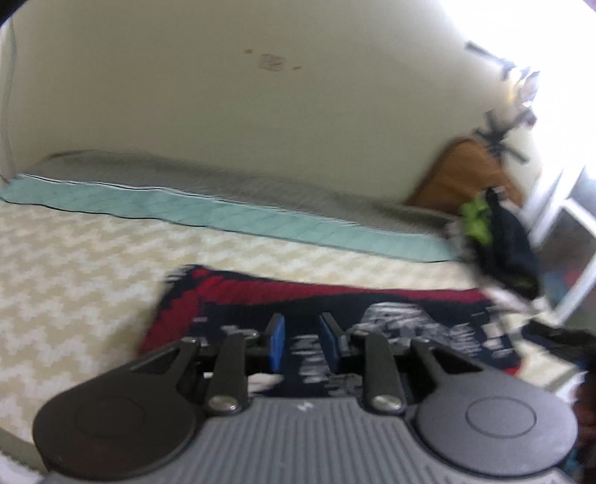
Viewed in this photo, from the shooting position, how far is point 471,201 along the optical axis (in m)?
0.490

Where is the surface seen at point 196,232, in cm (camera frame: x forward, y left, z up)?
(29.5, 12.2, 2.4)

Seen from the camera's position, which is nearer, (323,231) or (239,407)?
(239,407)

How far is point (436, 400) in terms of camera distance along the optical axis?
56 millimetres

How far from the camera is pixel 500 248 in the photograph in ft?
1.260

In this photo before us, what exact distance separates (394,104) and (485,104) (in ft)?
0.694

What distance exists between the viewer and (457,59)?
345mm

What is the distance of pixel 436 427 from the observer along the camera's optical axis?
0.047 metres

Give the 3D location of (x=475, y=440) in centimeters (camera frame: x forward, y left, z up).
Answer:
(4.0, -3.6, -3.9)

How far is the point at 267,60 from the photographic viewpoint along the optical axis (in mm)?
327

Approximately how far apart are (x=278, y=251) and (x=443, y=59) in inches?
16.85

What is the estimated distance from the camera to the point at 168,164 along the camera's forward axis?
1.255 feet

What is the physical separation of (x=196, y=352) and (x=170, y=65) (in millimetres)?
406

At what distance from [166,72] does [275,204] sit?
0.271 m

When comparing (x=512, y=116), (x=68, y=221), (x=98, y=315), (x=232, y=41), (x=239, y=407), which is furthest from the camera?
(x=512, y=116)

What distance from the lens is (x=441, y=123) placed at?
0.422 m

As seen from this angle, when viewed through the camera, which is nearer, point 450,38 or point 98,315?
point 98,315
